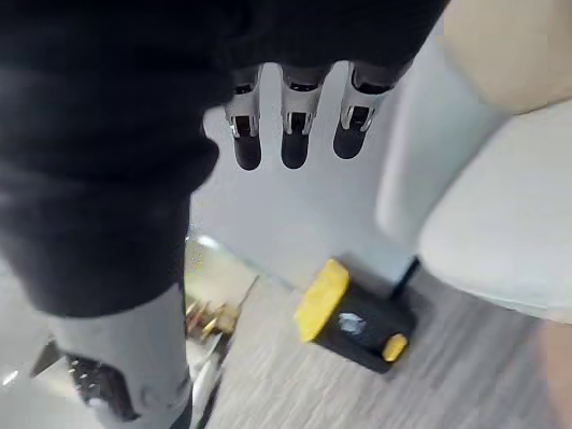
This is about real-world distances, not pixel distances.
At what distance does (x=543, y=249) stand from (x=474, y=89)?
0.494 metres

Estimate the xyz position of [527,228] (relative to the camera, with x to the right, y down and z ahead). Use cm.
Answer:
(42.0, 2.6, 59.9)

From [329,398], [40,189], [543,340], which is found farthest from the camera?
[329,398]

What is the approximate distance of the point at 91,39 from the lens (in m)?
0.038

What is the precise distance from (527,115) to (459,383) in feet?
2.649

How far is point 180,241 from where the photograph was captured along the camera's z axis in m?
0.061

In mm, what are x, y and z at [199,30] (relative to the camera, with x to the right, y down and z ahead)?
(-12, -25, 46)

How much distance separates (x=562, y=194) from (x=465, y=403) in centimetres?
74.7

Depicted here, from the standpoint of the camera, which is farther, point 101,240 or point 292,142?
point 292,142

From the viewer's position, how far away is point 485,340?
1.063 metres

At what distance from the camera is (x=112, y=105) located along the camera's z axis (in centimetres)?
4.3

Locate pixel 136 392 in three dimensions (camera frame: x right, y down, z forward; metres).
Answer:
(-0.033, 0.039, 0.066)

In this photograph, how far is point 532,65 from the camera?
2.224ft

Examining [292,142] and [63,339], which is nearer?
[63,339]

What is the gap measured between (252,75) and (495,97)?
0.909 m

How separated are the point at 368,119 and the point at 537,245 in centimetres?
57.7

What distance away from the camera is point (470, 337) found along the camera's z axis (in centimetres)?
113.0

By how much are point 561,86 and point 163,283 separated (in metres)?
0.854

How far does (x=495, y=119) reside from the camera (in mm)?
921

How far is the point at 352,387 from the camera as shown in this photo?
1628 millimetres

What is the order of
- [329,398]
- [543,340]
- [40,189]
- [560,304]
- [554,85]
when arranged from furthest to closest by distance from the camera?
[329,398] > [543,340] > [554,85] > [560,304] > [40,189]

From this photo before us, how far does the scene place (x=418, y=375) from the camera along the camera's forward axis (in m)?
1.242

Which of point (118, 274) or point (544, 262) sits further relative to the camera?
point (544, 262)
